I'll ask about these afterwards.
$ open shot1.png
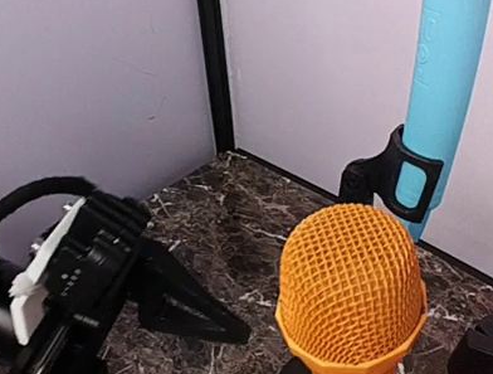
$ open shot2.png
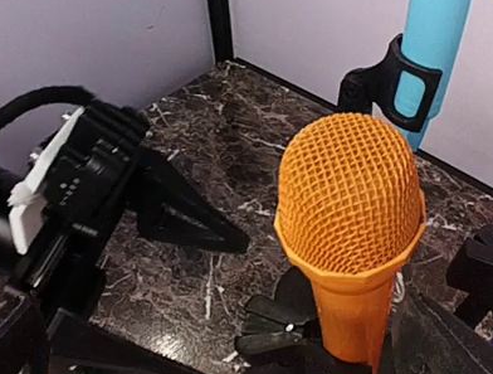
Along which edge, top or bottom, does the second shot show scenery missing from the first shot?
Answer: Bottom.
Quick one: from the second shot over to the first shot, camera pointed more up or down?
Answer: Up.
